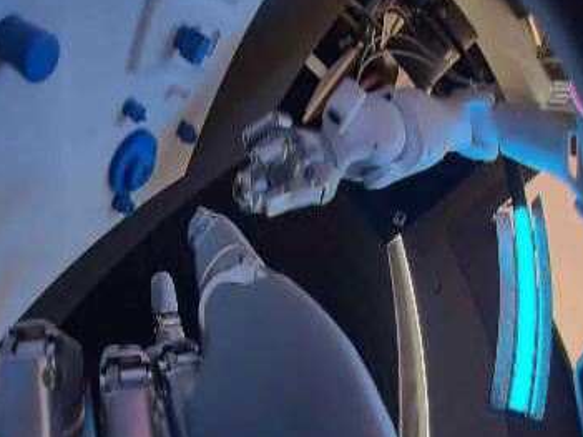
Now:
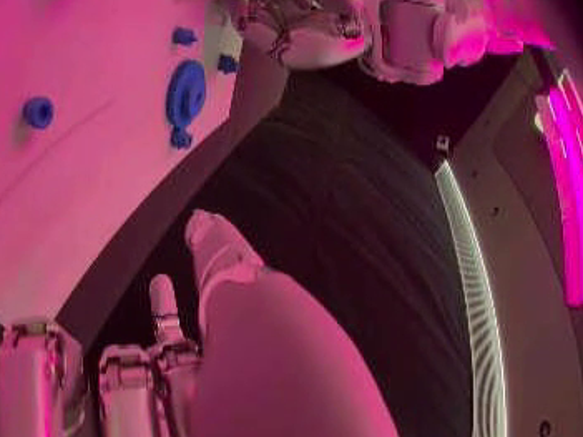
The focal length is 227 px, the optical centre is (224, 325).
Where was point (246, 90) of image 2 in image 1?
[208, 148]
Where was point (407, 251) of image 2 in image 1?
[348, 315]
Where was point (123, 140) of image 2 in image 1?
[58, 211]
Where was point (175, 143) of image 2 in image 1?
[116, 208]
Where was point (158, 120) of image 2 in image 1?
[100, 186]
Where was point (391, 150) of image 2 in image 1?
[349, 215]
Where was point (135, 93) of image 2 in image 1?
[73, 167]
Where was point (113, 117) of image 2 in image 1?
[47, 193]
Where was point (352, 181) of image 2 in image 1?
[306, 240]
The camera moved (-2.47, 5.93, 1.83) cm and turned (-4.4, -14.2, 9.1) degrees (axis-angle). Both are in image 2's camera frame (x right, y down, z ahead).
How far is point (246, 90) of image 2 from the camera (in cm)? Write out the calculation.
Same point in image 1: (208, 148)
Lens distortion: too large to triangulate
Depth ≈ 33.6 cm
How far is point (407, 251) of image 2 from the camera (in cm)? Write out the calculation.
Same point in image 1: (348, 315)
Lens distortion: too large to triangulate
Depth ≈ 104.8 cm
